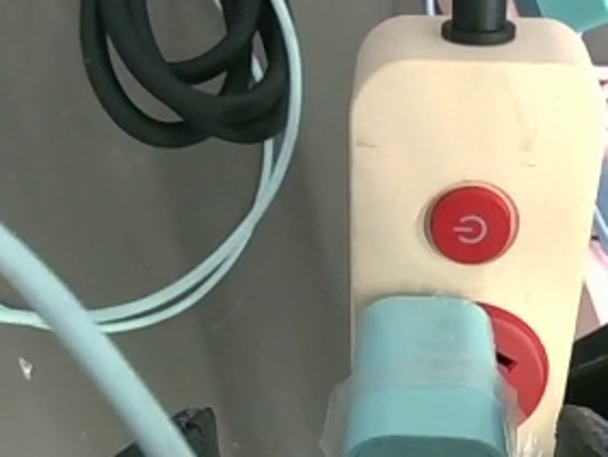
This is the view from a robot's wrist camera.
How far is point (265, 325) from me, looking through this camera? Answer in inches. Format: JSON

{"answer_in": 12.5}

Guess how far point (435, 40) is from the lens. Answer in inches. Format: JSON

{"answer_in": 5.7}

Tell me the distance from the camera to point (544, 33). Answer in inches. Format: JSON

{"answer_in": 5.8}

Estimate depth: point (474, 165). Answer in inches. Format: JSON

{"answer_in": 5.8}

Which sits further from the lens, point (388, 206) or point (22, 33)? Format: JSON

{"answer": "point (22, 33)"}

